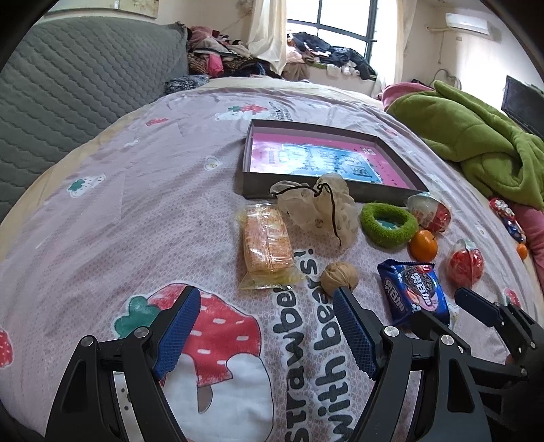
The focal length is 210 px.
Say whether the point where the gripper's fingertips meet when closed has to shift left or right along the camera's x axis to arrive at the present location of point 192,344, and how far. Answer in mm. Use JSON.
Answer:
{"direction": "left", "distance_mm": 53}

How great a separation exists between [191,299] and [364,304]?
0.135 m

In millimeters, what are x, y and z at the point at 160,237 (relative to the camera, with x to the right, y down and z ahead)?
(-109, 4, 192)

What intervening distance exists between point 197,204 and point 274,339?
17.1 cm

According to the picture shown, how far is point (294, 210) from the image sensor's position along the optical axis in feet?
0.646

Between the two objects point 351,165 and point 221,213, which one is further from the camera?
point 351,165

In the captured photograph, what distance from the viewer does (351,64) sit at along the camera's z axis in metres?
1.951

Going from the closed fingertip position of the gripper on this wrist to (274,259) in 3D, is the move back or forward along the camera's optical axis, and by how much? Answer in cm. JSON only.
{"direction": "forward", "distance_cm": 3.7}

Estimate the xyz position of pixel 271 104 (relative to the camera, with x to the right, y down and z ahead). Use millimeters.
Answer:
(10, -411, 583)

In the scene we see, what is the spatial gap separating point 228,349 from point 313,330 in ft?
0.206

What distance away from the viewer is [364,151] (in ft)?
1.316

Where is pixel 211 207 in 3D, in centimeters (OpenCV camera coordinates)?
(-6.5, -3.0, 23.5)

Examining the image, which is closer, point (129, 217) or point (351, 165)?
point (129, 217)

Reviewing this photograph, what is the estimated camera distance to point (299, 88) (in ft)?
3.345

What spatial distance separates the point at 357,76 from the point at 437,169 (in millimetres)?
2654

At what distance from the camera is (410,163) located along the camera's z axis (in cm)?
40.4

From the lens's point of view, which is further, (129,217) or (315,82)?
(315,82)

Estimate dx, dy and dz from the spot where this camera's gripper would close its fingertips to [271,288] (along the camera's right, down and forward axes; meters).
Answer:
(0.002, 0.011, 0.040)

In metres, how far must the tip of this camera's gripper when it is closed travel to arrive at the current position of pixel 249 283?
0.040

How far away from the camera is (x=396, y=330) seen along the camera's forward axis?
0.228 feet

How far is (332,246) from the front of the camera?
0.676 ft

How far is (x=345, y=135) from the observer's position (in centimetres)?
41.7

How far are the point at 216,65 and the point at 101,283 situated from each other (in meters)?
1.837

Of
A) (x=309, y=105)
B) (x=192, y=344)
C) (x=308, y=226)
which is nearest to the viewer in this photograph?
(x=192, y=344)

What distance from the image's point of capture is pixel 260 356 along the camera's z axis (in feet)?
0.420

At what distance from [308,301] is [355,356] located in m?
0.084

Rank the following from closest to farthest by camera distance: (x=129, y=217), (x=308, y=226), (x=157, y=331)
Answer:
(x=157, y=331) < (x=308, y=226) < (x=129, y=217)
